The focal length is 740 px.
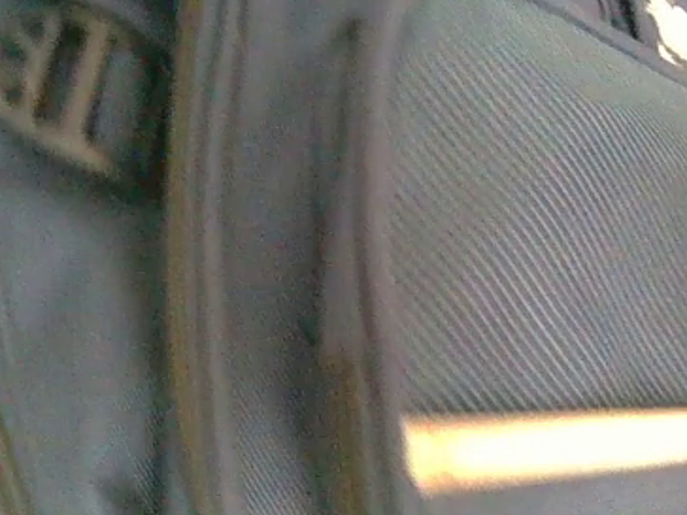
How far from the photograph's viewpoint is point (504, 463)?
142 mm

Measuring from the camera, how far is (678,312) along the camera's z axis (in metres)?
0.183

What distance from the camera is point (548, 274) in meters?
0.157

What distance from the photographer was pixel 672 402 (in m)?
0.175

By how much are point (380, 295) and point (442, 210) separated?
2.3cm

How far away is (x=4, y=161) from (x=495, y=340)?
0.098 metres

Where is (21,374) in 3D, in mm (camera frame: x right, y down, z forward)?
(-57, 21, 134)

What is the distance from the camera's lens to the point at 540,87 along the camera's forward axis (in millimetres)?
168

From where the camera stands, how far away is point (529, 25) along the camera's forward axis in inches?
6.75

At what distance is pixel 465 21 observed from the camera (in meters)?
0.158

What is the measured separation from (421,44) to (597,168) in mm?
55

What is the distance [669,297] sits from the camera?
0.597 feet

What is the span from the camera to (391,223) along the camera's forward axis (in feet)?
0.454

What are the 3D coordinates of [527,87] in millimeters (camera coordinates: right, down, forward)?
(41, -38, 165)

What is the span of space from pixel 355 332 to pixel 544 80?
7.8cm

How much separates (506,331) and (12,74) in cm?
10.6

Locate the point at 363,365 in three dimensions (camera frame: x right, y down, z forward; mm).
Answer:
(4, 19, 133)

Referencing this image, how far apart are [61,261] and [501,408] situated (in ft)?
0.289
